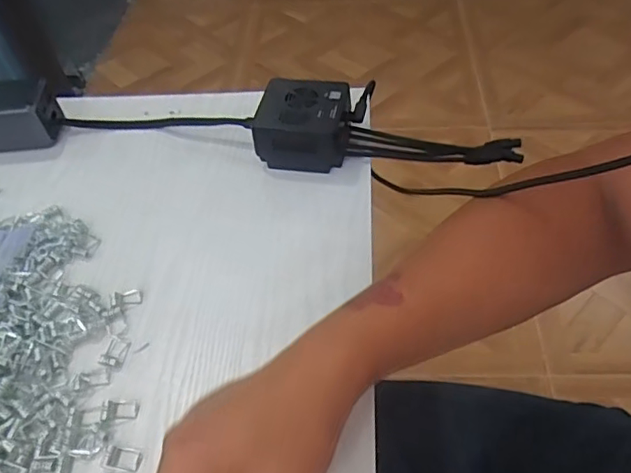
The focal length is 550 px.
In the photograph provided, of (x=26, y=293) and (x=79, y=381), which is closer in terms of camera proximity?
(x=79, y=381)

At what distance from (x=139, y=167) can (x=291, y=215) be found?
0.524 ft

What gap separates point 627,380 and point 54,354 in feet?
3.563

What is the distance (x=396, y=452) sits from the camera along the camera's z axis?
1.724 ft

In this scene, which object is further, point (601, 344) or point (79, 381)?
point (601, 344)

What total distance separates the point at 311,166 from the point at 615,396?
925 mm

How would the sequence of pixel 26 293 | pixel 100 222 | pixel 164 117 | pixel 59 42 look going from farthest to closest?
pixel 59 42
pixel 164 117
pixel 100 222
pixel 26 293

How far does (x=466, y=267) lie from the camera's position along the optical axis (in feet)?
1.129

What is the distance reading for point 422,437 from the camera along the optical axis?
51.7 centimetres

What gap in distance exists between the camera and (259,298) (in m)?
0.434

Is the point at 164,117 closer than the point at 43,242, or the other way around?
the point at 43,242

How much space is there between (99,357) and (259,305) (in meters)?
0.119

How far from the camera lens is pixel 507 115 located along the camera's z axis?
65.06 inches

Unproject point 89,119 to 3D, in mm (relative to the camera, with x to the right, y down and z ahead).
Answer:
(-231, -120, 578)

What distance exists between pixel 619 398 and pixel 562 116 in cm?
89.4

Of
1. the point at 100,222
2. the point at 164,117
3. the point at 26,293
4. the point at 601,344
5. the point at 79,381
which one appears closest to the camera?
the point at 79,381

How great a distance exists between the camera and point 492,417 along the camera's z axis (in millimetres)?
513

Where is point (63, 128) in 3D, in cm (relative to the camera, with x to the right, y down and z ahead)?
(-25.2, -10.9, 56.4)

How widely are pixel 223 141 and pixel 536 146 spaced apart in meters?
1.246

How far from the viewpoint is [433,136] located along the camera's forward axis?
5.373ft

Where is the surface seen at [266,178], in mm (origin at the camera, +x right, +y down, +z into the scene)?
(-45, -54, 513)

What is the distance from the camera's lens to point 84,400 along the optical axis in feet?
1.239

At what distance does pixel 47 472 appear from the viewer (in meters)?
0.349
